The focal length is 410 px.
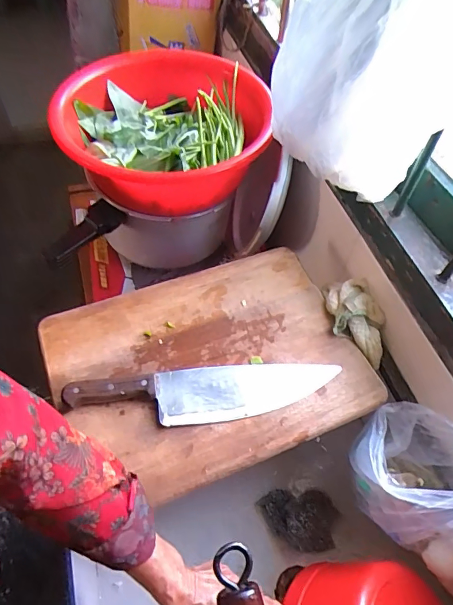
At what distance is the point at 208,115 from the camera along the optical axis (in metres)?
0.809

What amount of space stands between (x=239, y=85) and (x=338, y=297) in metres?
0.521

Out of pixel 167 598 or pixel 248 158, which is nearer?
pixel 167 598

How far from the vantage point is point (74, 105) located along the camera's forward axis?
735mm

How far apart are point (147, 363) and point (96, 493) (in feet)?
0.705

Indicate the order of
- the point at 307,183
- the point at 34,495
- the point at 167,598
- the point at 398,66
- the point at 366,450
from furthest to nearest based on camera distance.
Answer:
the point at 307,183 → the point at 366,450 → the point at 398,66 → the point at 167,598 → the point at 34,495

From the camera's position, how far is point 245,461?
1.566 ft

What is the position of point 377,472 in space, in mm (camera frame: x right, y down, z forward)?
(177, 199, 483)

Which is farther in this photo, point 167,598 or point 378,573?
point 378,573

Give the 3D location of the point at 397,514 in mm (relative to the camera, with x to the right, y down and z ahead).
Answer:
(201, 248, 483)

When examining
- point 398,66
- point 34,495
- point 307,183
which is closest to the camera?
point 34,495

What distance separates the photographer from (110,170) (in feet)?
1.957

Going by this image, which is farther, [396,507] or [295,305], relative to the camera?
[295,305]

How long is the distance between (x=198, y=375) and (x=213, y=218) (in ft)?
1.129

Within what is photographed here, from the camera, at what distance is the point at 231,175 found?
617 mm

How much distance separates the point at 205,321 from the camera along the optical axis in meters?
0.588

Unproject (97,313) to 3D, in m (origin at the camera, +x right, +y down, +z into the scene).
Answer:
(-0.182, 0.016, 0.583)

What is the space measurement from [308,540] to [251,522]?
0.284 ft

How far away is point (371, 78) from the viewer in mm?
473

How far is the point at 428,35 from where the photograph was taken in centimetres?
44.1

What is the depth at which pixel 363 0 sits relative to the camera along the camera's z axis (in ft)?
1.410

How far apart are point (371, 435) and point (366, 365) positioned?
9.3 centimetres

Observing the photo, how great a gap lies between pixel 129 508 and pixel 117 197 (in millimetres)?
485
